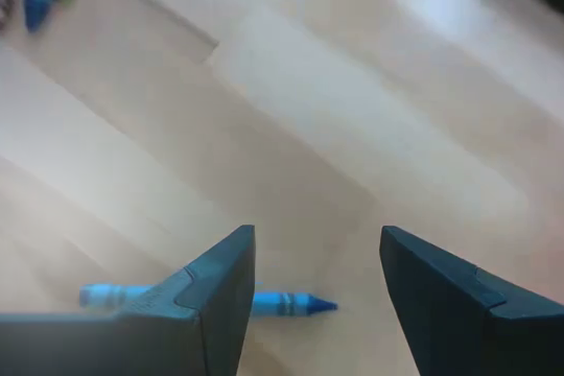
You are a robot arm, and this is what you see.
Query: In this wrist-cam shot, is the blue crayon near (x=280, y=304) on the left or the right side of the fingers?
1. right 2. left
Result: 2
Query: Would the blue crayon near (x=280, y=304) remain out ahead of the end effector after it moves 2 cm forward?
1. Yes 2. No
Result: 2
